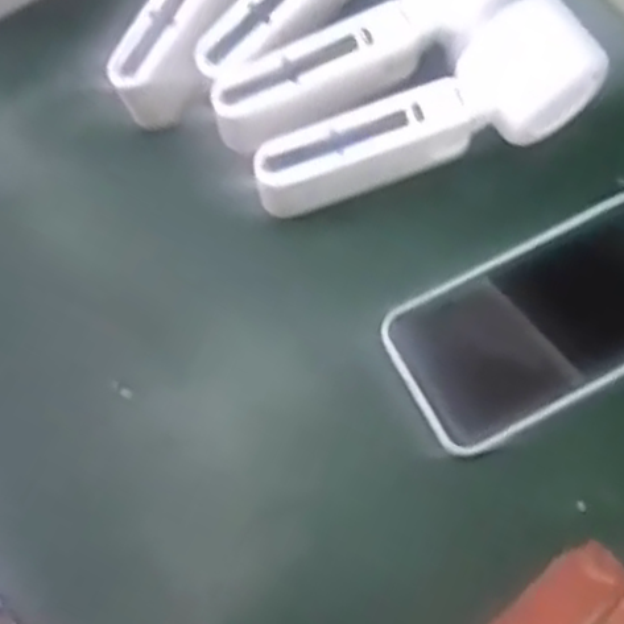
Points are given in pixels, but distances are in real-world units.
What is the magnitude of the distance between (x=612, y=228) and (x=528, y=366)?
7.8 centimetres

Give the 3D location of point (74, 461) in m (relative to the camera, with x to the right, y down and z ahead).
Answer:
(-0.104, 0.066, 0.416)

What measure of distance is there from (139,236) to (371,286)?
11.2 cm

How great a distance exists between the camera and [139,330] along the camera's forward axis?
0.432 metres

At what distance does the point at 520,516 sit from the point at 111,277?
8.39 inches

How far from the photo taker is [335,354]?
0.426 metres

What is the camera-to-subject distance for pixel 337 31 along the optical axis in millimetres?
433

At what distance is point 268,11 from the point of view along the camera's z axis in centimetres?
43.7

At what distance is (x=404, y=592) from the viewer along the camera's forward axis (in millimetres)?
404

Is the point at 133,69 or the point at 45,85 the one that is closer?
the point at 133,69

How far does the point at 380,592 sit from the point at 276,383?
0.102 meters

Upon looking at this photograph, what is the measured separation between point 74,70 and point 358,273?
0.186 metres

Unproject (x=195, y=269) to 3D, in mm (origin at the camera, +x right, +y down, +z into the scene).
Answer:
(-54, -19, 443)

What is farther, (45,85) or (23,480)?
(45,85)

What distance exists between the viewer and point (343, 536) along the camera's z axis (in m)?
0.410

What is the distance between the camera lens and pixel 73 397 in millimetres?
421

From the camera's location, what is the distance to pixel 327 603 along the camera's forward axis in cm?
40.4

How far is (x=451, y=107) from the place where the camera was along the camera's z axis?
424mm

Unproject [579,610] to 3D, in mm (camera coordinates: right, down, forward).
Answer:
(101, 113, 354)

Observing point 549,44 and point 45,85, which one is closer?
point 549,44

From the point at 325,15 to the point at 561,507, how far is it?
0.803ft
